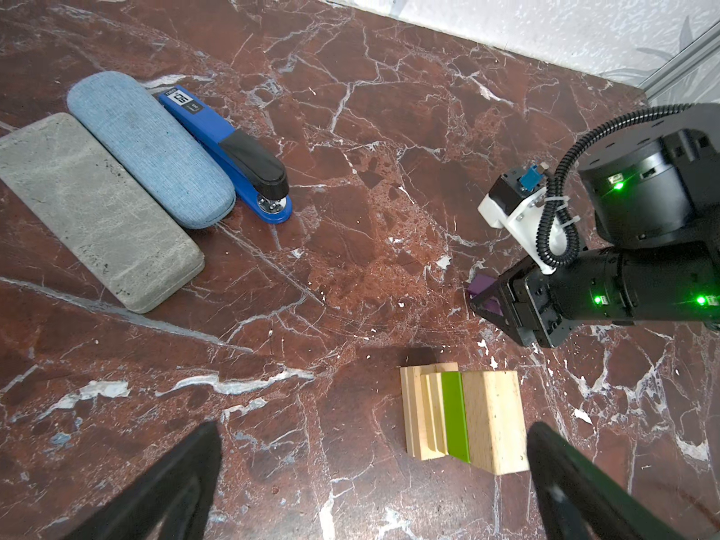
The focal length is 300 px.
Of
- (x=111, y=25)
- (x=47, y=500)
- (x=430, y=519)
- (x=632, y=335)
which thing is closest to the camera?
(x=47, y=500)

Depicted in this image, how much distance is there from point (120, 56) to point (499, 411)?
1.565 ft

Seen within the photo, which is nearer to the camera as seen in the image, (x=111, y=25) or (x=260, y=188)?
(x=260, y=188)

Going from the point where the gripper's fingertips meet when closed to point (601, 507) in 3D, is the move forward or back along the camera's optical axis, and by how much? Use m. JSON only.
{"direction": "back", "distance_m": 0.033}

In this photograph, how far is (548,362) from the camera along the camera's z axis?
364mm

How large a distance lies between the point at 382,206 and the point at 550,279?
19.3 cm

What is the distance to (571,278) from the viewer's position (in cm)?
24.6

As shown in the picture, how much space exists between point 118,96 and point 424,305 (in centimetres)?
34.6

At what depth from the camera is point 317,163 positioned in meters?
0.357

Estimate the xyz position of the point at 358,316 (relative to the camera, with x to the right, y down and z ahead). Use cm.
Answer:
(0.0, 4.5, 32.0)

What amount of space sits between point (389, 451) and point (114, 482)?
0.218 metres

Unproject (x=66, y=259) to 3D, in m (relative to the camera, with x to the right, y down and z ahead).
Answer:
(-0.246, -0.008, 0.270)

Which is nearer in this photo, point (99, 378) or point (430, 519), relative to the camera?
point (99, 378)

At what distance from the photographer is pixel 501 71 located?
1.642ft

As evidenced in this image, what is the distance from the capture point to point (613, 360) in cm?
39.1

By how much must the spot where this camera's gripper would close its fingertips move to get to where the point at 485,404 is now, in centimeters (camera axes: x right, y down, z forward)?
(8.3, 3.7, 11.1)

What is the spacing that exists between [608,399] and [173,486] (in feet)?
1.580

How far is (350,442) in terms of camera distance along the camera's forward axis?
0.284m

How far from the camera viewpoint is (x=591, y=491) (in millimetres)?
64

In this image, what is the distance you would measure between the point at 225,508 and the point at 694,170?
38.0cm

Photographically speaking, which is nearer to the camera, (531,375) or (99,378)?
(99,378)

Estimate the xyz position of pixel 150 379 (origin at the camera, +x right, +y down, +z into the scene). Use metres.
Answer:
(-0.172, 0.084, 0.260)

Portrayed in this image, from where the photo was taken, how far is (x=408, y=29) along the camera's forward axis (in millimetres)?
465

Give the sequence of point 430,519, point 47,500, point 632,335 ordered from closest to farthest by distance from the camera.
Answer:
point 47,500, point 430,519, point 632,335

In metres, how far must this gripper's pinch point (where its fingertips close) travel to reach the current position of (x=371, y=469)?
0.224

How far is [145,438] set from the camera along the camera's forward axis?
0.249 m

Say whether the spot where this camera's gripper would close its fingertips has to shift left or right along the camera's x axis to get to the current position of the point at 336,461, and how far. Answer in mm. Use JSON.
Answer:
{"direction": "left", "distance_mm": 25}
